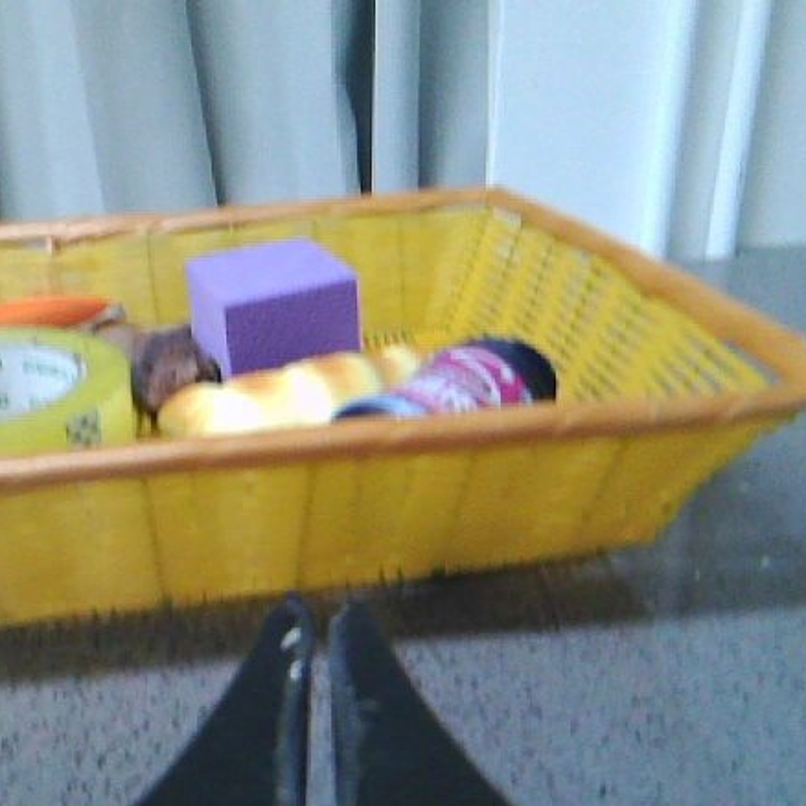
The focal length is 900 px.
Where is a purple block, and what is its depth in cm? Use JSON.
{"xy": [275, 304], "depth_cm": 36.1}
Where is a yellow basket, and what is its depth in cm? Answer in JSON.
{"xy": [676, 376], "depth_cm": 29.2}
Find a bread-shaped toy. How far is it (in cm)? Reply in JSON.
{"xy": [299, 394], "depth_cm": 32.0}
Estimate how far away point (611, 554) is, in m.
0.297
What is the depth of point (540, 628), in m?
0.264
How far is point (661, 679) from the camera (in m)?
0.242
